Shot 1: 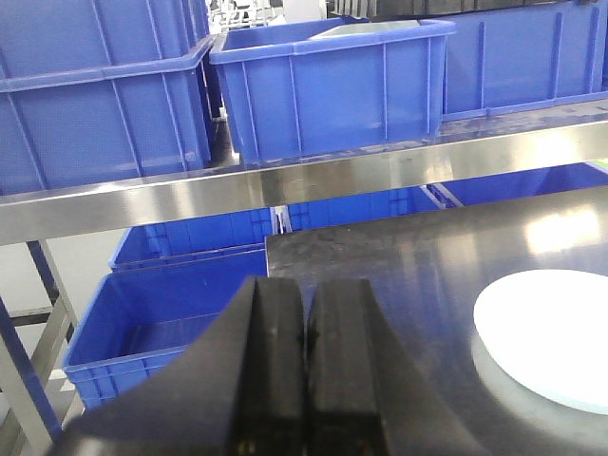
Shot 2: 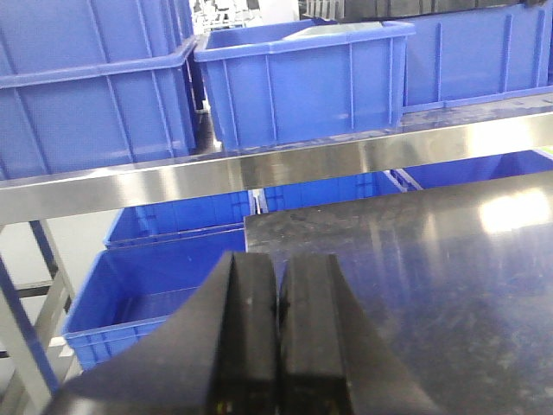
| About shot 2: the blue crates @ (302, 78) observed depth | 26.8 in |
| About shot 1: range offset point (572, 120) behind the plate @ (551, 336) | 10.1 in |
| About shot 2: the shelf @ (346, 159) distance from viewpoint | 26.5 in |
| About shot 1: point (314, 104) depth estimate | 26.9 in |
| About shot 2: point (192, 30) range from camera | 36.7 in |
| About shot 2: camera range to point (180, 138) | 27.1 in |
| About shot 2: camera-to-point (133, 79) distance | 25.3 in |
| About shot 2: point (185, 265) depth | 46.3 in |
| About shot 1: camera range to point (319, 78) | 26.3 in |
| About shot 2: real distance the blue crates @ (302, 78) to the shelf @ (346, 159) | 5.8 in |
